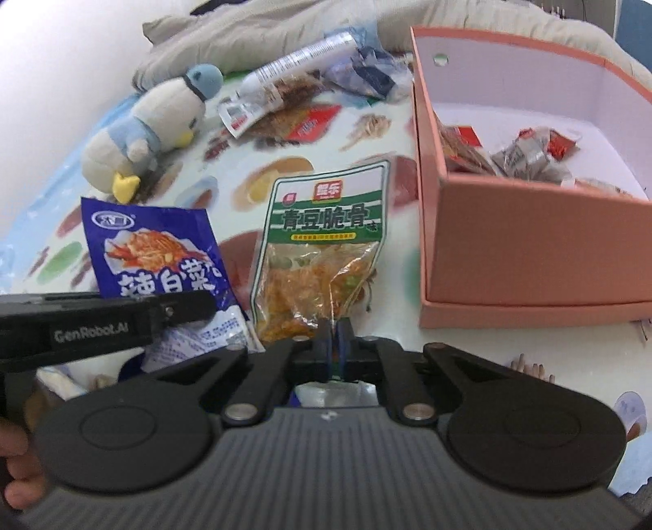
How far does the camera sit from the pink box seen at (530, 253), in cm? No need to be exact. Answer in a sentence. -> The image puts the pink box seen at (530, 253) at a depth of 12 cm.
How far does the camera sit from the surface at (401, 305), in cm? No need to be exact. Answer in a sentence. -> The image puts the surface at (401, 305) at a depth of 20 cm.
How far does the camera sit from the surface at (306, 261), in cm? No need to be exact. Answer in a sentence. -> The image puts the surface at (306, 261) at a depth of 18 cm.
